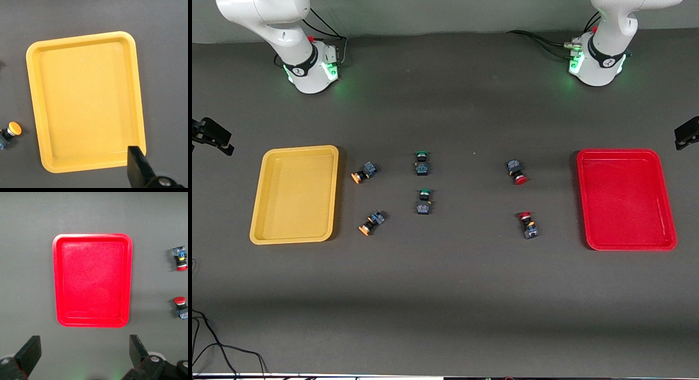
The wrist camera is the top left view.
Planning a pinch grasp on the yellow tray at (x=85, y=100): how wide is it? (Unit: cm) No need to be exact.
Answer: 27 cm
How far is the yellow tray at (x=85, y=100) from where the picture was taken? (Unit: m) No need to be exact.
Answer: 0.57 m
